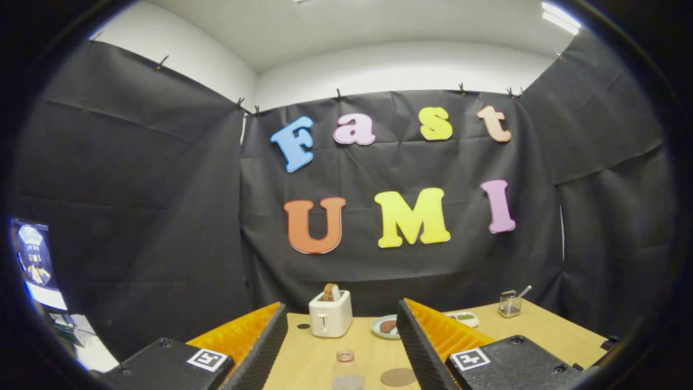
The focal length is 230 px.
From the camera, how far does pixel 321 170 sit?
122.7 cm

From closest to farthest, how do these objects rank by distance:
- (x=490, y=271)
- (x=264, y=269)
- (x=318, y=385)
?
1. (x=318, y=385)
2. (x=490, y=271)
3. (x=264, y=269)

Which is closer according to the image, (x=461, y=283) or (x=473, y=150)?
(x=461, y=283)

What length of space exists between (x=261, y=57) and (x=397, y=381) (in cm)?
301.1

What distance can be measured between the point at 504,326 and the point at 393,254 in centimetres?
62.9

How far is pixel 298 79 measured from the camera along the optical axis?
6.211 feet

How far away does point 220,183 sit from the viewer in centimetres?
109.7

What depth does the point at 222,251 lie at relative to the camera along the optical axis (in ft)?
3.23

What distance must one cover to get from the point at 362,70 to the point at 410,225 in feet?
5.30

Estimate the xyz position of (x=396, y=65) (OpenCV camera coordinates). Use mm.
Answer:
(433, -1305, 1658)

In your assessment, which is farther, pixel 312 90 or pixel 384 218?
pixel 312 90

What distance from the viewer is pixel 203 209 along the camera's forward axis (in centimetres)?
96.2

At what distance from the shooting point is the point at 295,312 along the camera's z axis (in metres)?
1.00

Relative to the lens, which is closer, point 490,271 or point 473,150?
point 490,271

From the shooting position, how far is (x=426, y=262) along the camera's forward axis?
0.97 meters

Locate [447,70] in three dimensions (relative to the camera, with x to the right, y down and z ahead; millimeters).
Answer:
(841, -1218, 1502)

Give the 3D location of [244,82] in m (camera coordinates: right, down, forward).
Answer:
(-1.045, -1.388, 1.953)

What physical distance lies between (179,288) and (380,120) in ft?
4.81

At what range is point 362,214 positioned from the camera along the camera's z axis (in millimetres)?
1103

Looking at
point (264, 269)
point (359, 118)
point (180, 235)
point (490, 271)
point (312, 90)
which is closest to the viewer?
point (180, 235)

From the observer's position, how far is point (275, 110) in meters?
1.45

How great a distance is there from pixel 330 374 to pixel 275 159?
124.6 cm

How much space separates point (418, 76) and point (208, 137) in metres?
1.60
